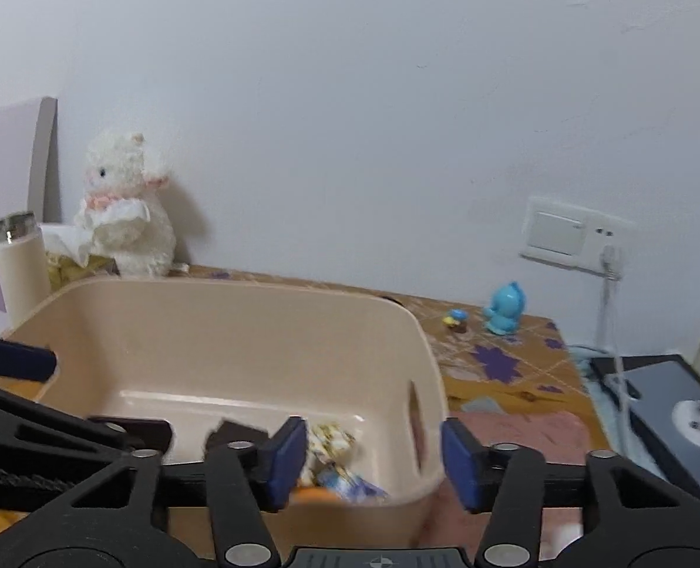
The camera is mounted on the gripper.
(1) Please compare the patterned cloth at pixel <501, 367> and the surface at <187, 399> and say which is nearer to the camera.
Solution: surface at <187, 399>
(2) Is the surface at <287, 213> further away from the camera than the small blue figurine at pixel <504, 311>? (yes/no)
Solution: yes
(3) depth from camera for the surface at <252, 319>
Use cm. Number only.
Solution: 35
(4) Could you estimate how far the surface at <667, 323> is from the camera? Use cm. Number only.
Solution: 58
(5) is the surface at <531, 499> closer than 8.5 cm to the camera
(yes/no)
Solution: yes
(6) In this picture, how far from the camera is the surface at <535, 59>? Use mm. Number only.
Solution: 478
